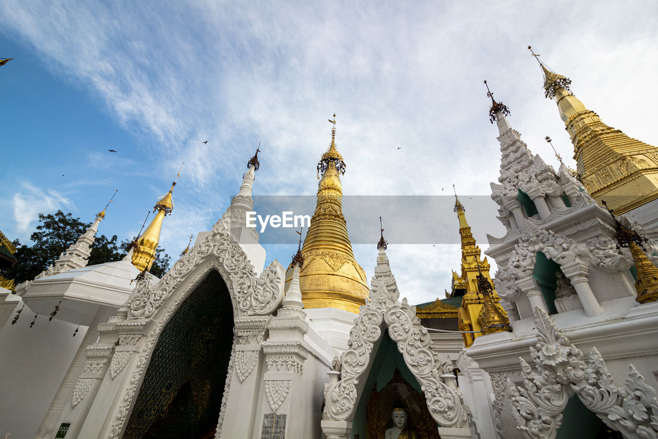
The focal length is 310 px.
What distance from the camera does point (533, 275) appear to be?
4.20m

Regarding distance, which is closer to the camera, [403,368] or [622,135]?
[403,368]

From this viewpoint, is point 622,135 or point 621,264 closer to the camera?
point 621,264

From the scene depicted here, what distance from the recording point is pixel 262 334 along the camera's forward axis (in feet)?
15.6

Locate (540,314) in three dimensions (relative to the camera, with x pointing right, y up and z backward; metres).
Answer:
(2.02, -0.91, -2.99)

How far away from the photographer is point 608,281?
377 centimetres

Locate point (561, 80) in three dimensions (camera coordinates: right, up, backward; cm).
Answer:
(1102, 657, -1478)

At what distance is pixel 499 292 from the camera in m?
4.51

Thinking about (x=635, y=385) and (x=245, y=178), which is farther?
(x=245, y=178)

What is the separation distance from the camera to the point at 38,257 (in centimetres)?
1745

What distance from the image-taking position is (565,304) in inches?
158

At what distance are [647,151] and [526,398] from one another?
1231cm

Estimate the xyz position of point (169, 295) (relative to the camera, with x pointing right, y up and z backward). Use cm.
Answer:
(-288, -137, -564)

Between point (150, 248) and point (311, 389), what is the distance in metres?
17.7

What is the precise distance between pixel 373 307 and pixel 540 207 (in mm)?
3285

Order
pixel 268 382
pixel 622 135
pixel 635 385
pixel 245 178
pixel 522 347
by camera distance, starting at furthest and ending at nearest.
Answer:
pixel 622 135 > pixel 245 178 > pixel 268 382 > pixel 522 347 > pixel 635 385

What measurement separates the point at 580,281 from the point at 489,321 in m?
1.17

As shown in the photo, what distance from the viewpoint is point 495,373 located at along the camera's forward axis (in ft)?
13.0

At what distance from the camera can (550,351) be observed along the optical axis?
2.76m

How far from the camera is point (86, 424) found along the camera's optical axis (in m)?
4.74

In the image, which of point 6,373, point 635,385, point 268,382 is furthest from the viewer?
point 6,373

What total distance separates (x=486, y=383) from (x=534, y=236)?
183 inches

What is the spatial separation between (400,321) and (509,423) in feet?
5.36
